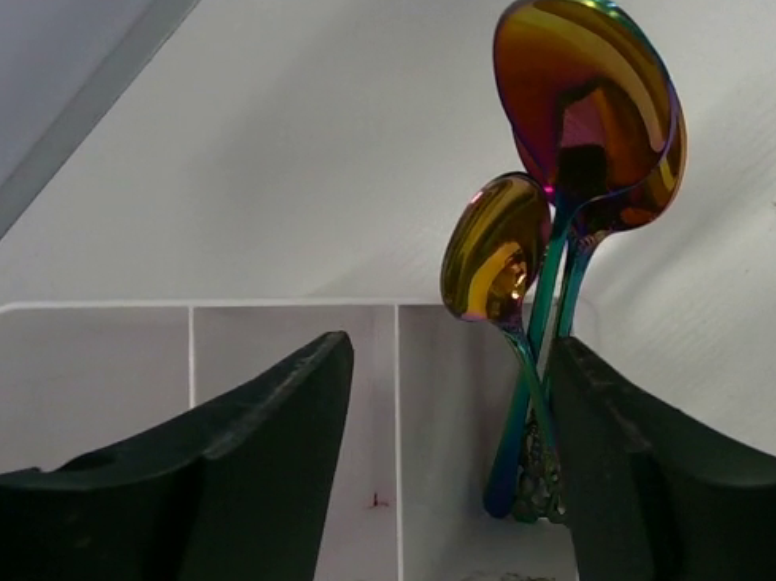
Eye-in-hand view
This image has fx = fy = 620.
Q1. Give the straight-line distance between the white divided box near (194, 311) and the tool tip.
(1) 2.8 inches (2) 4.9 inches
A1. (1)

